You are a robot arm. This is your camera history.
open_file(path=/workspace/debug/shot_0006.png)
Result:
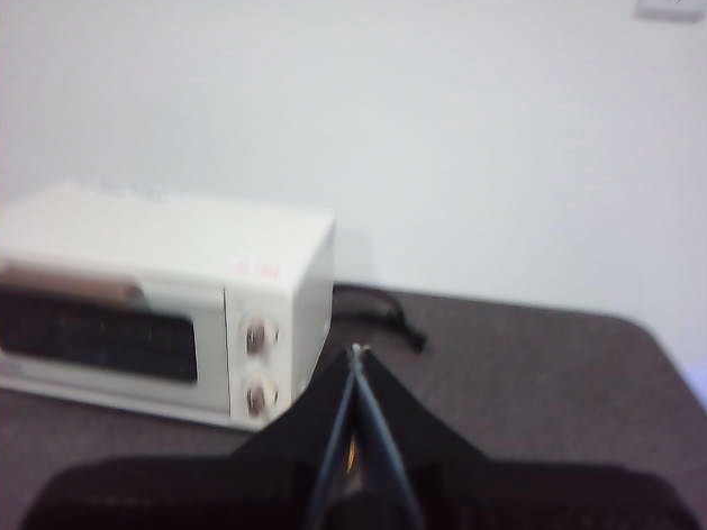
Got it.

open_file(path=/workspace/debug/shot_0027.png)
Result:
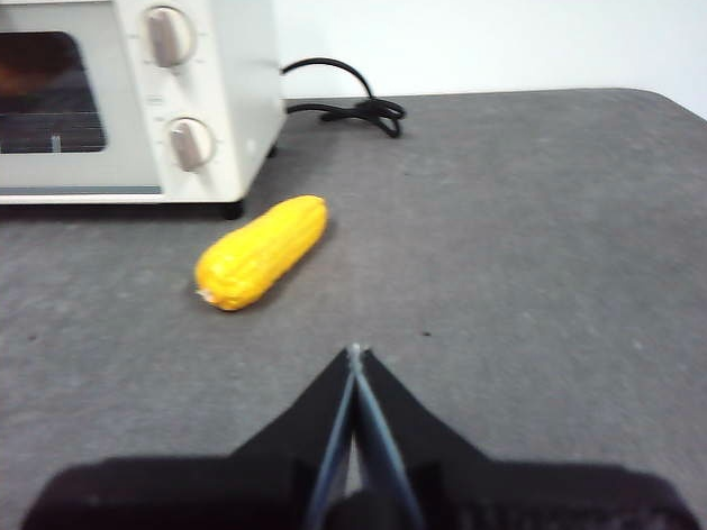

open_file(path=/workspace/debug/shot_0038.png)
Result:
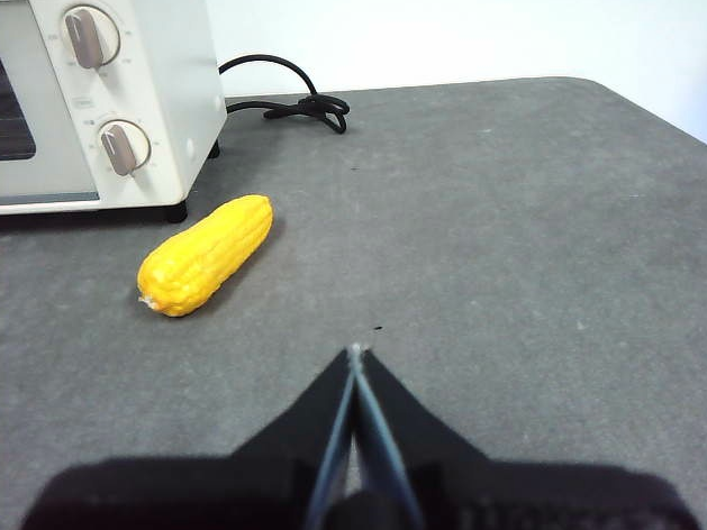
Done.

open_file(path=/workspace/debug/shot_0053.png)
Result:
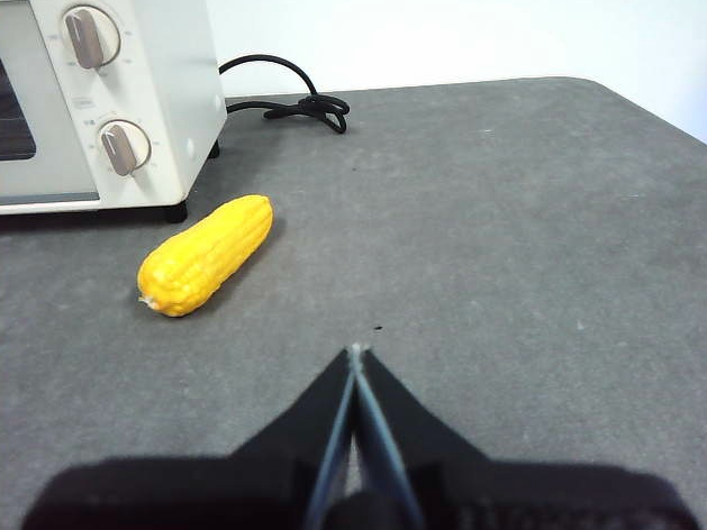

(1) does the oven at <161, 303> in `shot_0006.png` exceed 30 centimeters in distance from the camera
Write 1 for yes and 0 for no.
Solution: 1
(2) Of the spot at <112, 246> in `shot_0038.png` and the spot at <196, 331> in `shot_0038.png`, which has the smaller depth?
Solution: The spot at <196, 331> in `shot_0038.png`.
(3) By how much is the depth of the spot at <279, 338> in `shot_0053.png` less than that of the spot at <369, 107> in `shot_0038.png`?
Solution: 37.1 centimeters.
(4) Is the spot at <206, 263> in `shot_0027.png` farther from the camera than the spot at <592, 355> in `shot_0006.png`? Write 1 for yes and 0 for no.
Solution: 0
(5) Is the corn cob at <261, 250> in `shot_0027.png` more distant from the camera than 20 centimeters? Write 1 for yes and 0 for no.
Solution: 1
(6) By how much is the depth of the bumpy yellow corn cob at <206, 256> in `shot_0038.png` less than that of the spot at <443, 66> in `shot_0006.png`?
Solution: 39.8 centimeters.
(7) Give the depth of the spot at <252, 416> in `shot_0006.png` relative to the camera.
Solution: 52.0 centimeters.
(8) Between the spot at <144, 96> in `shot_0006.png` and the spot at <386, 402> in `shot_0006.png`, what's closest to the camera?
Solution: The spot at <386, 402> in `shot_0006.png`.
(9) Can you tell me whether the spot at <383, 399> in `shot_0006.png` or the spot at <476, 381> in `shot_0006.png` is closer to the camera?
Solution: The spot at <383, 399> in `shot_0006.png`.
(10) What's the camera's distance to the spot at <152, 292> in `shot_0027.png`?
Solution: 36.0 centimeters.
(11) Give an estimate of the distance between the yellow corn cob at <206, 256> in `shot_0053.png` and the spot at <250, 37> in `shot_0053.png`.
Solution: 49.0 centimeters.
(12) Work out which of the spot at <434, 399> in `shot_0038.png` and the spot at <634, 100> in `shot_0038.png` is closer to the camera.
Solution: The spot at <434, 399> in `shot_0038.png`.
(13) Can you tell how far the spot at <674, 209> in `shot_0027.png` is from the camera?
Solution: 43.1 centimeters.
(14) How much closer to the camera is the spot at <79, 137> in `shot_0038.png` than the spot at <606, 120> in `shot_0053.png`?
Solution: 22.7 centimeters.
